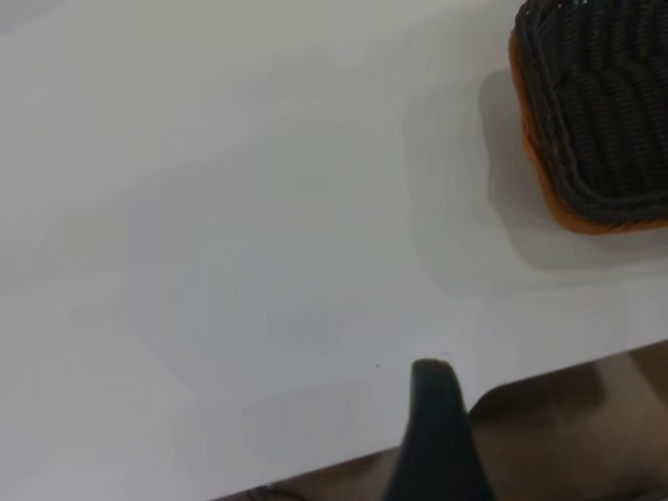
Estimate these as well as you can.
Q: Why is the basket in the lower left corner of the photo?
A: The basket is actually in the upper right of the photo, not the lower left.
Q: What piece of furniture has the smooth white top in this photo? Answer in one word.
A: Table
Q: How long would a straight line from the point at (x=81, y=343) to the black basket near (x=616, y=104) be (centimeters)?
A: Close to 50.6 cm.
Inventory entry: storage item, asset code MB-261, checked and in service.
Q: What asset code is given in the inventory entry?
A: The asset code given is MB-261.
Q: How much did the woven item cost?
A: I can't tell from the photo what it cost.
